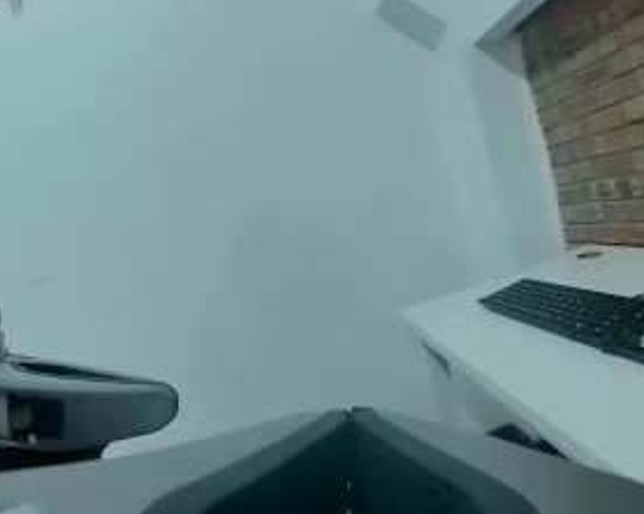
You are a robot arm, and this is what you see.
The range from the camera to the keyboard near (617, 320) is 37.6 cm.
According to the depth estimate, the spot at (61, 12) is 93.2 cm from the camera.
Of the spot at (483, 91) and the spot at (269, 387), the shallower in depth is the spot at (483, 91).
